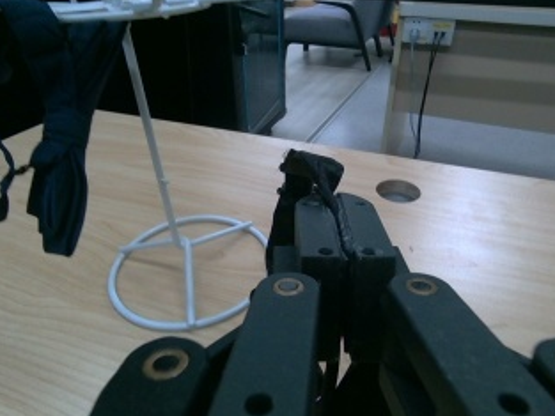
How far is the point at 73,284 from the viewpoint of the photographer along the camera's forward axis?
0.326 metres

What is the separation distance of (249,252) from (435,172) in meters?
0.257

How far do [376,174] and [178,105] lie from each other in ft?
3.784

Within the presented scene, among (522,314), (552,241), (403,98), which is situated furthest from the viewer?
(403,98)

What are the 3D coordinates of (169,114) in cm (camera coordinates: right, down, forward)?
(-39.7, -34.8, 144.9)

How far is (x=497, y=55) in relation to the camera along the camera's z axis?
124.7cm

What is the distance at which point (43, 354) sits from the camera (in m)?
0.270

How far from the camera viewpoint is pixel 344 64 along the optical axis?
129.19 inches

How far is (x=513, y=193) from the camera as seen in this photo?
41.3 centimetres

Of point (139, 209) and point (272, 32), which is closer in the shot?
point (139, 209)

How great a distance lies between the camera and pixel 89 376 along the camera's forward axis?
0.256 m

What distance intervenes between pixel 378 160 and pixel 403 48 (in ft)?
3.422

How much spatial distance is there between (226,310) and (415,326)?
24.2 cm

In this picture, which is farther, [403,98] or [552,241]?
[403,98]

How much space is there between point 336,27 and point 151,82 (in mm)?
2026

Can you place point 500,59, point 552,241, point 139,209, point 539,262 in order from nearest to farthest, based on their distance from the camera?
point 539,262, point 552,241, point 139,209, point 500,59

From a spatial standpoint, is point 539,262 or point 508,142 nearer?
point 539,262

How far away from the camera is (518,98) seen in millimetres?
1294

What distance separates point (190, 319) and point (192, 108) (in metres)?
1.311

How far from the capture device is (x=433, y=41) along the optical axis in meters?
1.284

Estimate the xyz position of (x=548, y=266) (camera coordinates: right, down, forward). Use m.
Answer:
(0.235, 0.051, 0.318)

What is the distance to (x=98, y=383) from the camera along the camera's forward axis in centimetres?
25.1

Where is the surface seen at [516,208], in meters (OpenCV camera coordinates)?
(0.254, 0.000, 0.392)
